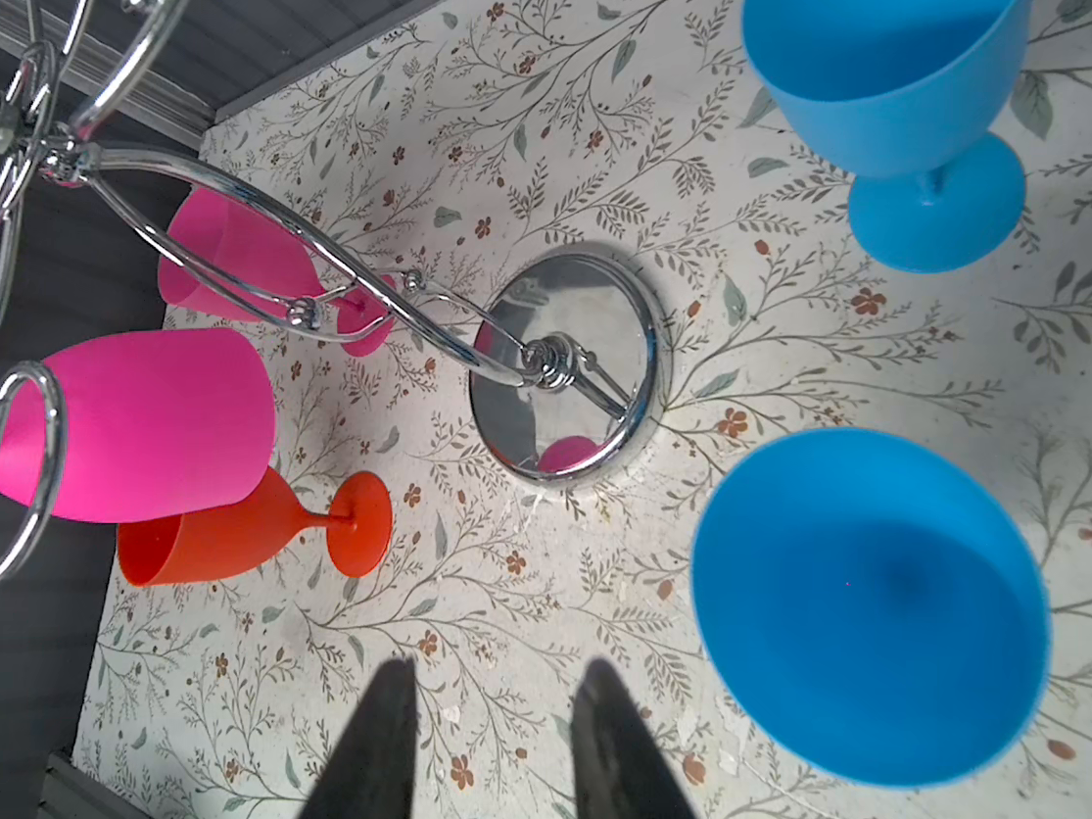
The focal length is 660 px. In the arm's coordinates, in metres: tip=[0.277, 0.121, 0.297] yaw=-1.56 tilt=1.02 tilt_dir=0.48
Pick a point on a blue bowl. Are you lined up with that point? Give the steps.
Blue bowl: at (820, 520)
Where the gripper would land if lowered straight down: (776, 649)
Gap right in the image ≈ 0.013 m
Gap up in the image ≈ 0.039 m
Image right, in the arm's axes = (cos(yaw), sin(yaw)) = (cos(-1.56), sin(-1.56)) = (0.011, -1.000)
Image up, in the arm's axes = (-sin(yaw), cos(yaw)) = (1.000, 0.011)
Move = gap right * image right + gap up * image up = 0.013 * (0.011, -1.000) + 0.039 * (1.000, 0.011) = (0.039, -0.013) m
New position = tip + move = (0.277, 0.121) + (0.039, -0.013) = (0.316, 0.108) m
Length of the move = sqrt(0.039^2 + (-0.013)^2) = 0.041 m
Lined up (within 0.02 m)? 0.041 >= 0.02, so no
